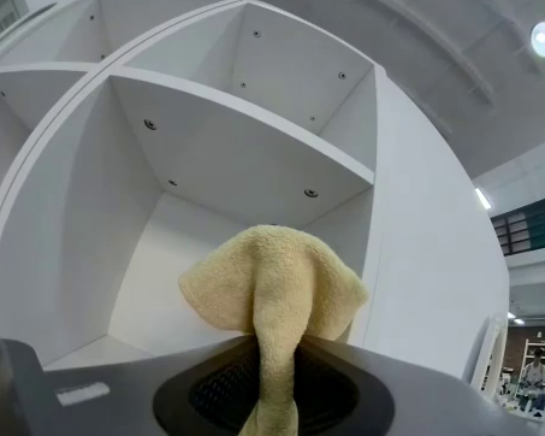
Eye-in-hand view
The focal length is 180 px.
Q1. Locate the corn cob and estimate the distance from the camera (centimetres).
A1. corn cob not visible

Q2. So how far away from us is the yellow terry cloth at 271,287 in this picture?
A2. 9.2 centimeters

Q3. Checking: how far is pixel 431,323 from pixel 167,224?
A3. 75.0 centimeters

